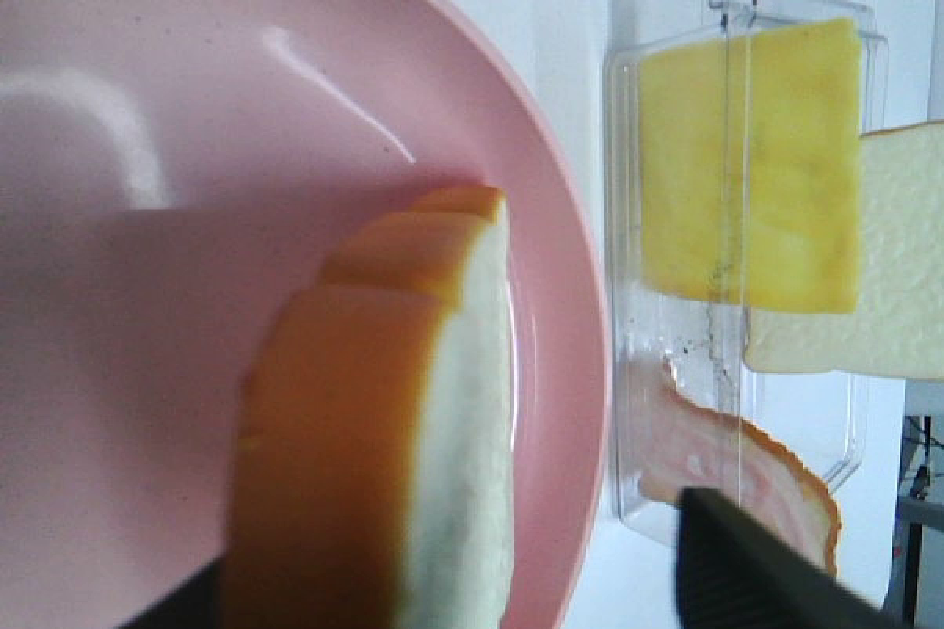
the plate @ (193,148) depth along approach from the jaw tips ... 5.3 cm
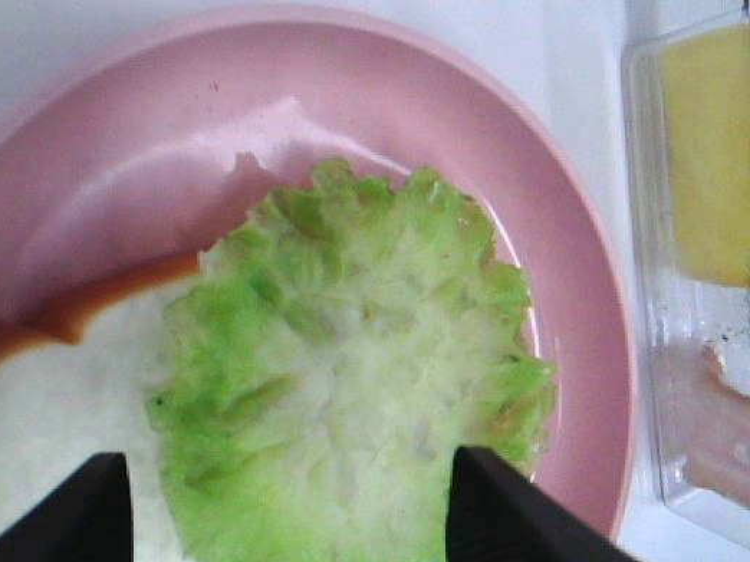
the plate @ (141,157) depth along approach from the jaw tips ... 6.1 cm
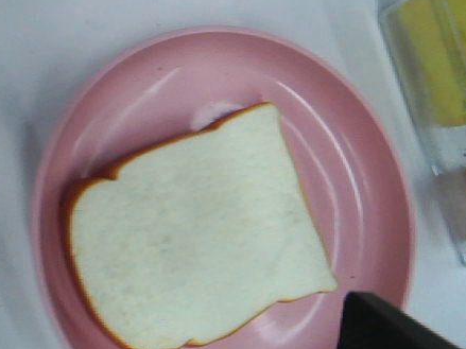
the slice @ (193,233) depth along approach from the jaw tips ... 13.4 cm
